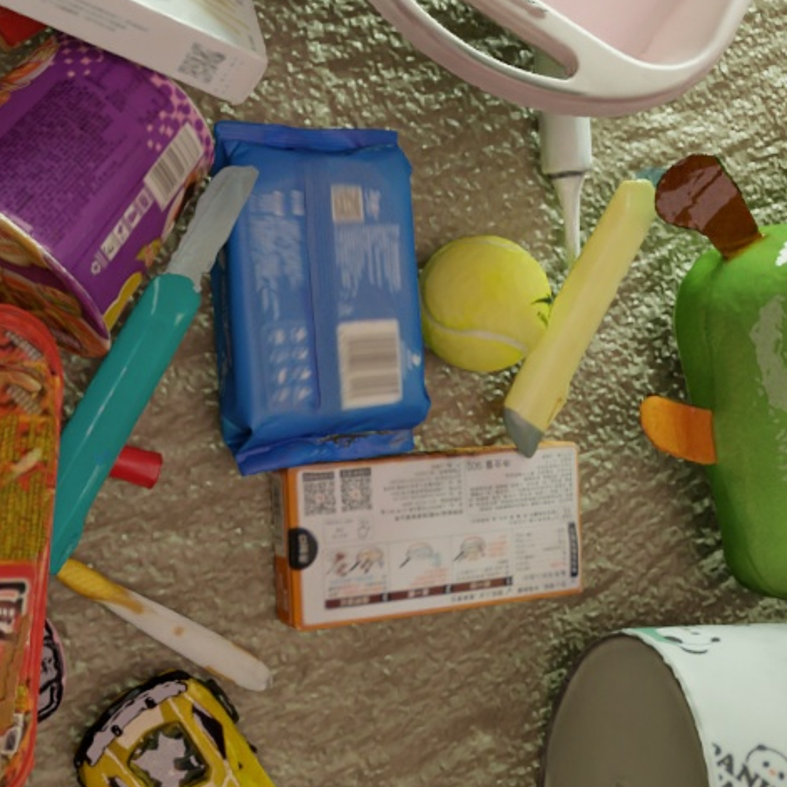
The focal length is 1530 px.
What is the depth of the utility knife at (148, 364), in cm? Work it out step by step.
Opposite edges: (254, 167), (49, 571)
Actual size across the view ≈ 19.1 cm
Apparent size = √((254 - 49)² + (571 - 167)²) = 453 px
Distance from the camera = focal length × actual size / apparent size = 1530 × 19.1 / 453 = 64.5 cm
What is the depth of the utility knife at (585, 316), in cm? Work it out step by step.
Opposite edges: (645, 179), (512, 442)
Actual size across the view ≈ 14.5 cm
Apparent size = √((645 - 512)² + (442 - 179)²) = 295 px
Distance from the camera = focal length × actual size / apparent size = 1530 × 14.5 / 295 = 75.2 cm
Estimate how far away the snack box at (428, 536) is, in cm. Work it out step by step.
Opposite edges: (276, 550), (581, 517)
Actual size across the view ≈ 14.7 cm
Apparent size = √((581 - 276)² + (550 - 517)²) = 307 px
Distance from the camera = focal length × actual size / apparent size = 1530 × 14.7 / 307 = 73.3 cm
